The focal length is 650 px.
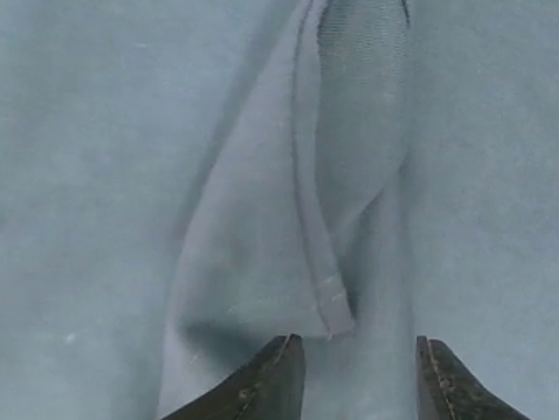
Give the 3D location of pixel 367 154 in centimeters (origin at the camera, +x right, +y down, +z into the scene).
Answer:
(2.2, -1.4, 16.3)

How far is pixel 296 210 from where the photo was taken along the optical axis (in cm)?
16.7

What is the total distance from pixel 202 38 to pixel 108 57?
0.025m

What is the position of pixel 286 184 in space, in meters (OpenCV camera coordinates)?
(0.002, -0.006, 0.166)

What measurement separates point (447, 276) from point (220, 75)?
0.273 ft

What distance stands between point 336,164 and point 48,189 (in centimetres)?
8.2

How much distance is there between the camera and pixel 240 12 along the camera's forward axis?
171mm

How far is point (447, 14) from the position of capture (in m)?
0.164

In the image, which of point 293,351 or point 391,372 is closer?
point 293,351

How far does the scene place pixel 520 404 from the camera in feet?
0.634

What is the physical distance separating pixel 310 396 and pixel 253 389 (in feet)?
0.290

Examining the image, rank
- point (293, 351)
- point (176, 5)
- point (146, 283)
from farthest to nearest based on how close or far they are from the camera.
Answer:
point (146, 283) > point (176, 5) > point (293, 351)

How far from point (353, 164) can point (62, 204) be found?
0.275 ft

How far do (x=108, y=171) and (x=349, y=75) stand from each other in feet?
0.240

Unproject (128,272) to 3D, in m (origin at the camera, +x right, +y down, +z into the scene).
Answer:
(-0.043, 0.018, 0.196)

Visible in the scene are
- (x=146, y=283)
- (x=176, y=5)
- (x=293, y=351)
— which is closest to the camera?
(x=293, y=351)

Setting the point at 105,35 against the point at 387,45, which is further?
the point at 105,35

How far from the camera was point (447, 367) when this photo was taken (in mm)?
113

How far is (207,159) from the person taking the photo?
18.3 centimetres

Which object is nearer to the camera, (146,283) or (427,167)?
(427,167)

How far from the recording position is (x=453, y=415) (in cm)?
9.0

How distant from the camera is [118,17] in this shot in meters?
0.175

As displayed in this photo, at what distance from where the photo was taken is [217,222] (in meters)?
0.175
